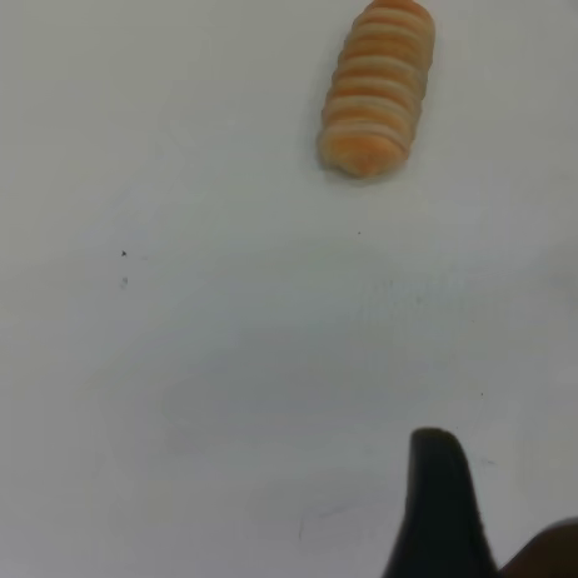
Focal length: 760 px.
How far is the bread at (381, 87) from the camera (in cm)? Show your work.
Actual size ≈ 6.2 cm
Opposite edges: (334, 75), (421, 98)
Size in pixels = √((421 − 334)² + (98 − 75)²) = 90 px
Distance from the camera = focal length × actual size / size in pixels = 760 × 6.2 / 90 = 52.4 cm
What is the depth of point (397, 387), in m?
0.457
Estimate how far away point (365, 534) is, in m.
0.419
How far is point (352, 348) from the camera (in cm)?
46.9
